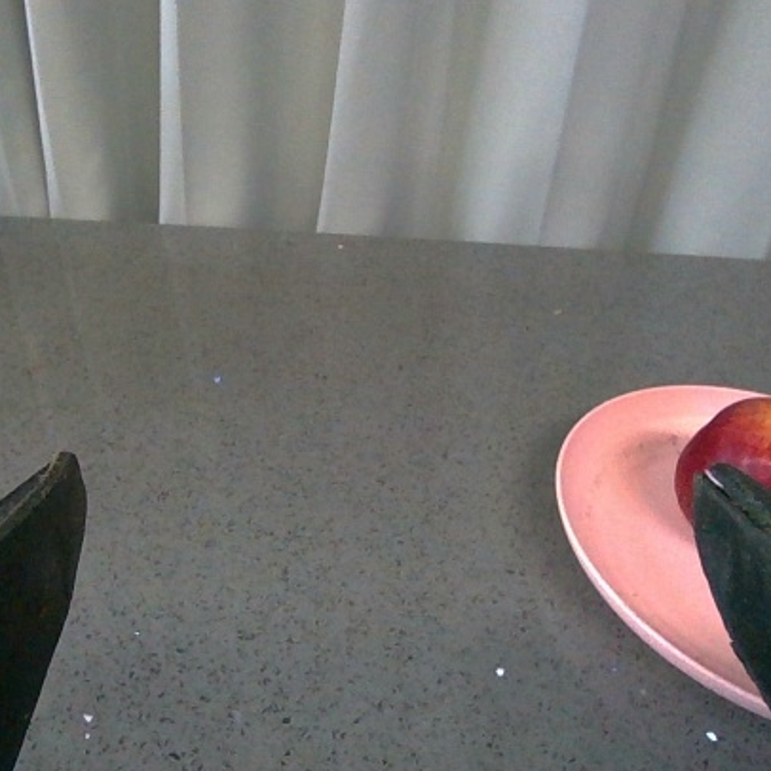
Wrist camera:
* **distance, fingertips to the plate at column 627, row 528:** 35.4 cm.
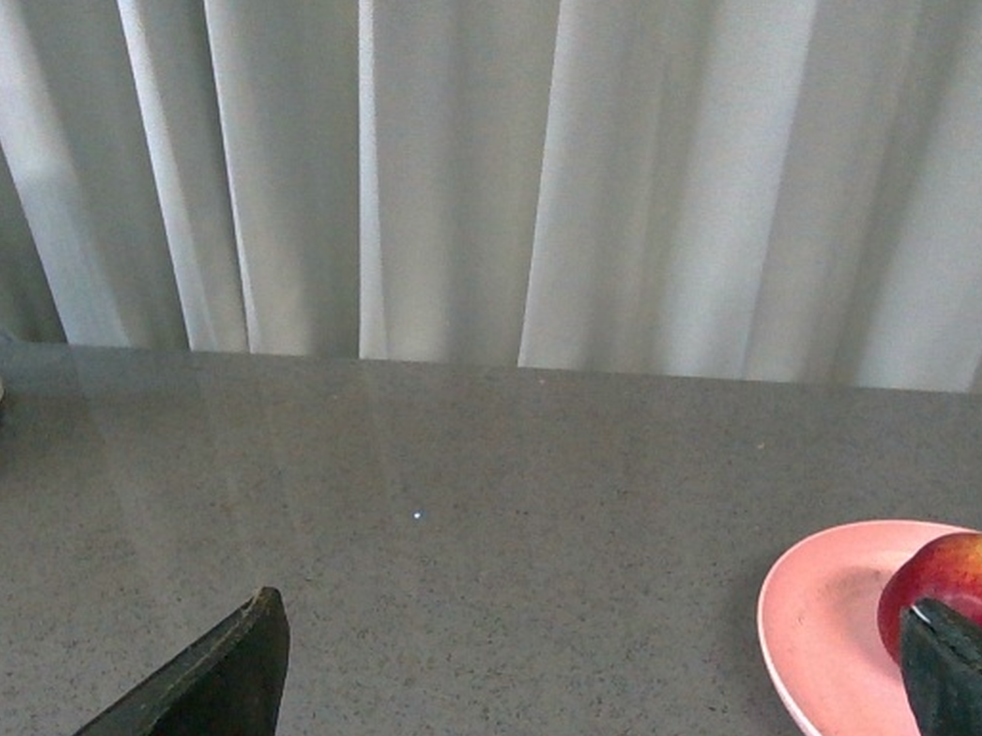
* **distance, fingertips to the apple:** 33.5 cm.
